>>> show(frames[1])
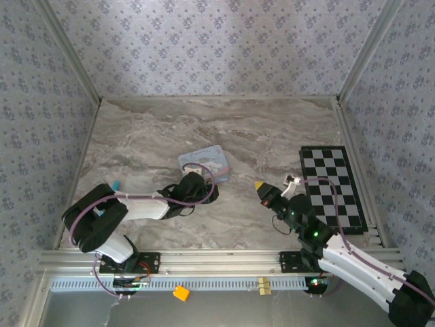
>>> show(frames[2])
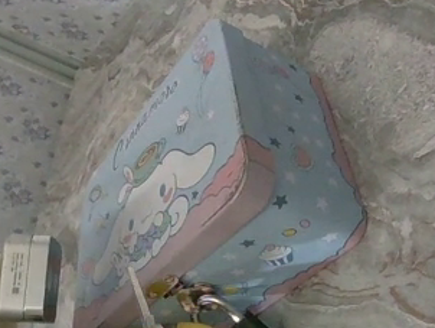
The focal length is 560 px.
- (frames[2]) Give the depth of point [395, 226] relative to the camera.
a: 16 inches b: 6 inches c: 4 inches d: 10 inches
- d
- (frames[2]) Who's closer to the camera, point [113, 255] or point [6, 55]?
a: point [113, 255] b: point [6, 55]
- a
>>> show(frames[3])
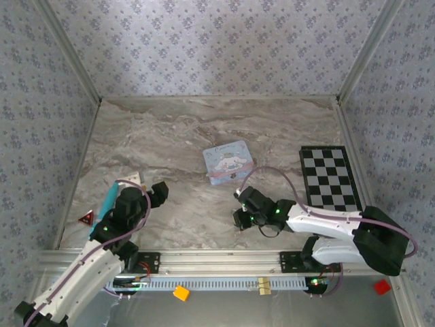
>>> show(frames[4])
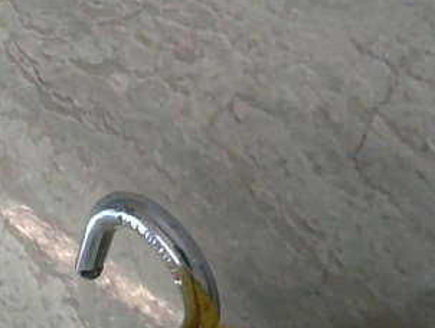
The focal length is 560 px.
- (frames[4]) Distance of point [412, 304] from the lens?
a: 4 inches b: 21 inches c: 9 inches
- a
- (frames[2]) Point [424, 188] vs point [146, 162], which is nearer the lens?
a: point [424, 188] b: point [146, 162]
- a
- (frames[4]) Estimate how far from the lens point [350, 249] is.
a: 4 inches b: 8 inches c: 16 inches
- a
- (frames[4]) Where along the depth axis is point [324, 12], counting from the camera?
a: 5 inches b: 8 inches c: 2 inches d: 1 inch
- a
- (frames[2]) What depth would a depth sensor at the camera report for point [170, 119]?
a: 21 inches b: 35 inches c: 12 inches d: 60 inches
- c
